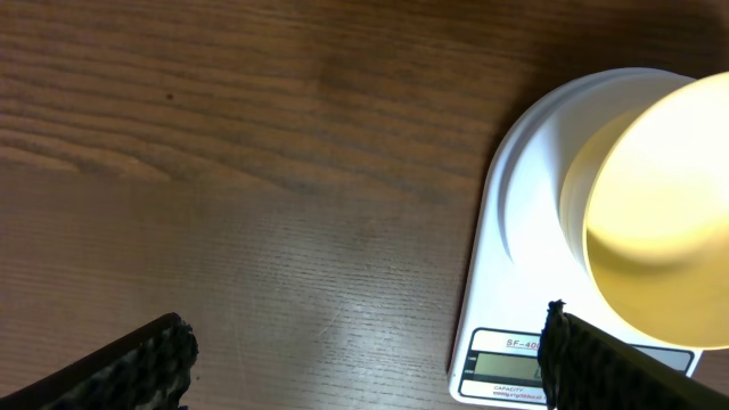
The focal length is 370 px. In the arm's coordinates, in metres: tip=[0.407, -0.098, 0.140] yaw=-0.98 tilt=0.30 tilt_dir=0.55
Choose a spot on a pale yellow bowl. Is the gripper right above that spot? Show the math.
Pale yellow bowl: at (656, 214)
Spot straight below the gripper: (362, 223)
Error right in the image ~ 0.164 m
Error up in the image ~ 0.013 m
Image right, in the arm's axes = (cos(yaw), sin(yaw)) = (cos(-0.98), sin(-0.98)) = (0.557, -0.830)
Image up, in the arm's axes = (-sin(yaw), cos(yaw)) = (0.830, 0.557)
Move = error right * image right + error up * image up = 0.164 * (0.557, -0.830) + 0.013 * (0.830, 0.557) = (0.102, -0.129) m
Goal = tip + move = (0.407, -0.098) + (0.102, -0.129) = (0.509, -0.227) m
Length of the move = sqrt(0.102**2 + (-0.129)**2) = 0.164 m
Lined up (within 0.02 m)? 0.164 >= 0.02, so no
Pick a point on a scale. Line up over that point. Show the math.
Scale: at (527, 272)
Spot straight below the gripper: (362, 223)
Error right in the image ~ 0.098 m
Error up in the image ~ -0.024 m
Image right, in the arm's axes = (cos(yaw), sin(yaw)) = (cos(-0.98), sin(-0.98)) = (0.557, -0.830)
Image up, in the arm's axes = (-sin(yaw), cos(yaw)) = (0.830, 0.557)
Move = error right * image right + error up * image up = 0.098 * (0.557, -0.830) + (-0.024) * (0.830, 0.557) = (0.035, -0.095) m
Goal = tip + move = (0.407, -0.098) + (0.035, -0.095) = (0.442, -0.193) m
Length of the move = sqrt(0.035**2 + (-0.095)**2) = 0.101 m
Already lined up (within 0.02 m)? 0.101 >= 0.02, so no
